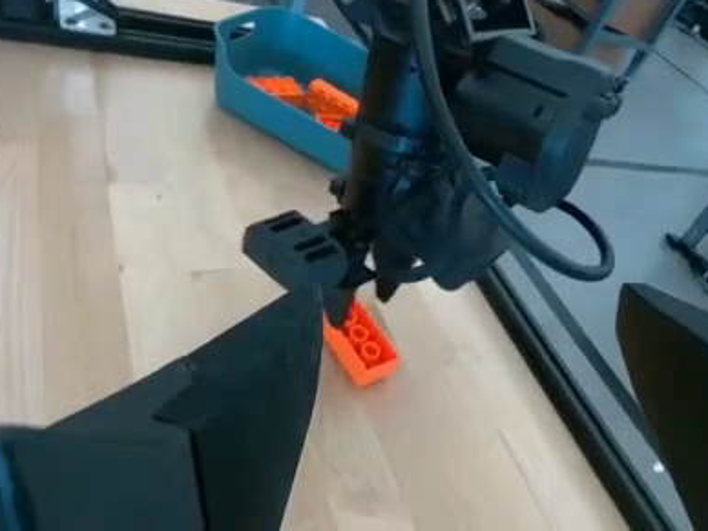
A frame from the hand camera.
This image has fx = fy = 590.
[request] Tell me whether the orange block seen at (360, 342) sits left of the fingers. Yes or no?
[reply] yes
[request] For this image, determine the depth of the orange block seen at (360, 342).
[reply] 418 millimetres
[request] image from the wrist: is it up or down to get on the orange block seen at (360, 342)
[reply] down
